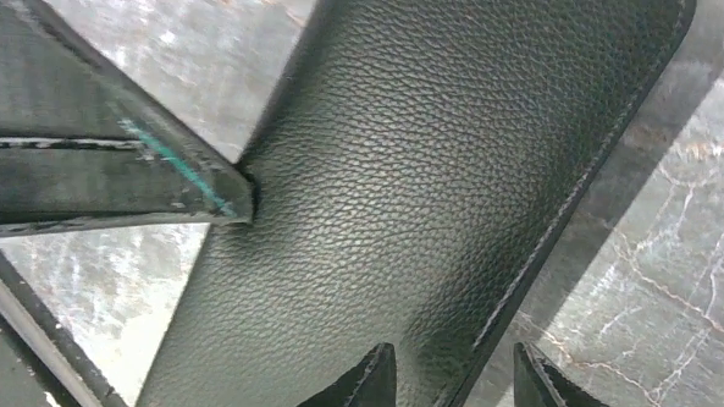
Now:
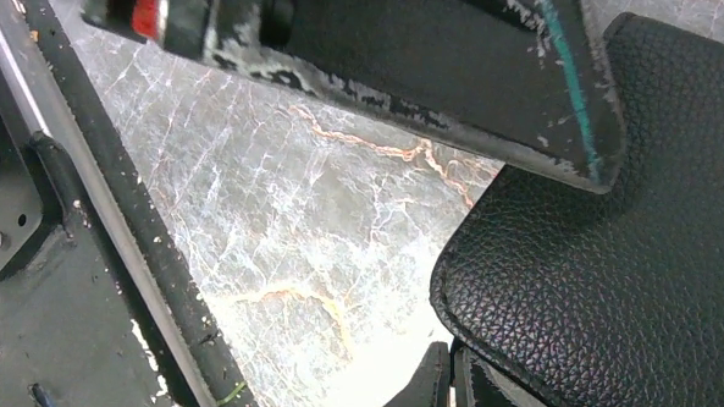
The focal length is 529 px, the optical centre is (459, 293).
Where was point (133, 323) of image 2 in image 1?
[46, 394]
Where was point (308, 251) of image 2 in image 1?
[147, 296]
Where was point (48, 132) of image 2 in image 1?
out of view
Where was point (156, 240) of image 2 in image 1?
[51, 325]
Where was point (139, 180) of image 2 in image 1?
[28, 283]
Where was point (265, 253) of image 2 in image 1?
[120, 308]
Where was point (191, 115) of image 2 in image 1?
hidden
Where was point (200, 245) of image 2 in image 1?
[77, 317]
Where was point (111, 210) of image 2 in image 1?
[16, 313]
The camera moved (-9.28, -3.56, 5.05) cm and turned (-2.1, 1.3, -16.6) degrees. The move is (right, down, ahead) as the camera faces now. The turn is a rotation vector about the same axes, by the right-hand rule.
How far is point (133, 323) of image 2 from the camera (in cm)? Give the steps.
Same point in image 1: (46, 394)
Lens distortion: small
Without the rotation = (46, 394) rotated by (2.1, -1.3, 16.6) degrees = (18, 250)
Disparity in x = 18 − 133 = -115 px
Pixels from centre = 18 − 459 = -441 px
Depth = (focal length × move right − pixels from centre × move ahead) ÷ disparity = (529 × (-9.28) − (-441) × 5.05) ÷ (-115) = (-4909.12 − (-2227.05)) ÷ (-115) = -2682.07 ÷ (-115) = 23.3 cm
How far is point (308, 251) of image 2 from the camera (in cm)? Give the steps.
Same point in image 1: (147, 296)
Lens distortion: small
Without the rotation = (147, 296) rotated by (2.1, -1.3, 16.6) degrees = (145, 184)
Disparity in x = 145 − 308 = -163 px
Pixels from centre = 145 − 459 = -314 px
Depth = (focal length × move right − pixels from centre × move ahead) ÷ disparity = (529 × (-9.28) − (-314) × 5.05) ÷ (-163) = (-4909.12 − (-1585.7)) ÷ (-163) = -3323.42 ÷ (-163) = 20.4 cm
